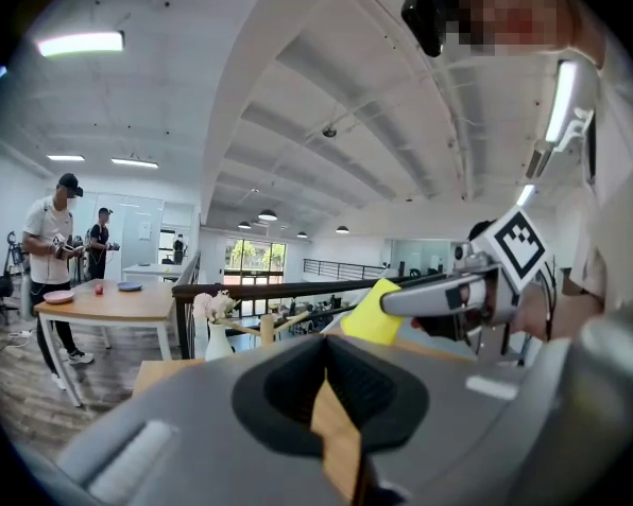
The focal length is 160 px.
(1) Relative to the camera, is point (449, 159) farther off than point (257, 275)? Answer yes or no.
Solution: no
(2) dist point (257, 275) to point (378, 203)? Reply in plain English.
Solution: The real-world distance between point (257, 275) and point (378, 203) is approximately 591 centimeters.
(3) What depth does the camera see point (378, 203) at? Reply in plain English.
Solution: Measured from the camera, point (378, 203) is 601 centimeters away.
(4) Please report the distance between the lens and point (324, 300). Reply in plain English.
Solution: Point (324, 300) is at a depth of 803 centimeters.
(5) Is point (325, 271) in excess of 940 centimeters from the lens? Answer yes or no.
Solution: no
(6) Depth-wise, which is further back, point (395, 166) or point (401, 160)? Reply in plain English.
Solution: Between point (395, 166) and point (401, 160), the object deeper in the scene is point (395, 166).
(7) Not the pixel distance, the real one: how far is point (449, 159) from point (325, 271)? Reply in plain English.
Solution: The estimated distance from point (325, 271) to point (449, 159) is 579 centimeters.
